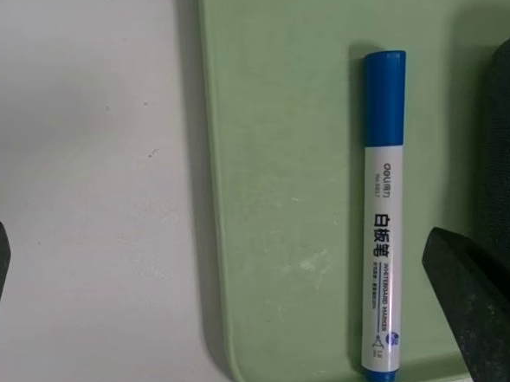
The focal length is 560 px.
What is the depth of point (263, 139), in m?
0.23
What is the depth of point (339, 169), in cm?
24.2
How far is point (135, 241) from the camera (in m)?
0.23
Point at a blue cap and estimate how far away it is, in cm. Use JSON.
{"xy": [386, 63], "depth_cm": 22.3}
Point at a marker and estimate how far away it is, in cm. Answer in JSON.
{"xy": [383, 106], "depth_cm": 22.7}
